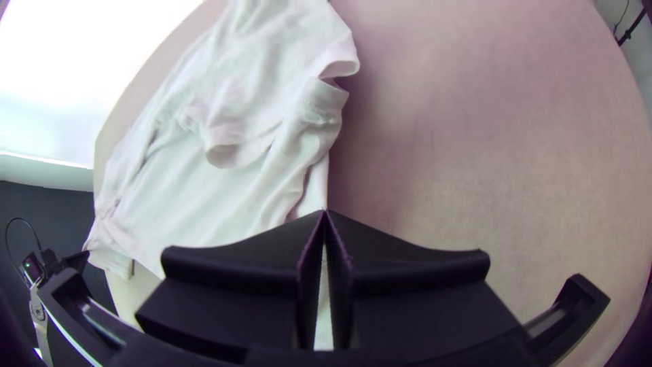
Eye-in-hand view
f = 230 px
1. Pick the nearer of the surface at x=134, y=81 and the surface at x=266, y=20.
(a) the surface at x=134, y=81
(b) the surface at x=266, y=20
b
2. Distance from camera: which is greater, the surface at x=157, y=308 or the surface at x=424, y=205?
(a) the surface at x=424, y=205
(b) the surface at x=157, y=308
a
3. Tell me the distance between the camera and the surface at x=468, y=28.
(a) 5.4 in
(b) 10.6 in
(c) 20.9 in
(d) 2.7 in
a
